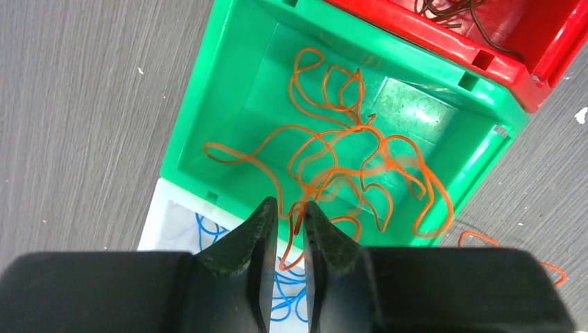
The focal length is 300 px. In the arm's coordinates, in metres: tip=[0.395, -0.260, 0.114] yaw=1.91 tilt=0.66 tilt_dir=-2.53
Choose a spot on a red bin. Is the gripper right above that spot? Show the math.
Red bin: at (537, 28)
Going straight down, the gripper lands at: (314, 164)
Gap right in the picture ≈ 0.127 m
Gap up in the picture ≈ 0.090 m
Picture right, in the arm's axes = (cos(yaw), sin(yaw)) = (cos(1.91), sin(1.91)) = (-0.333, 0.943)
Picture up, in the arm's axes = (-sin(yaw), cos(yaw)) = (-0.943, -0.333)
Move = gap right × picture right + gap up × picture up = 0.127 × (-0.333, 0.943) + 0.090 × (-0.943, -0.333) = (-0.127, 0.090) m
New position = tip + move = (0.395, -0.260) + (-0.127, 0.090) = (0.268, -0.170) m
Distance to move = √((-0.127)² + 0.090²) = 0.156 m
Lined up (within 0.02 m)? 0.156 ≥ 0.02, so no
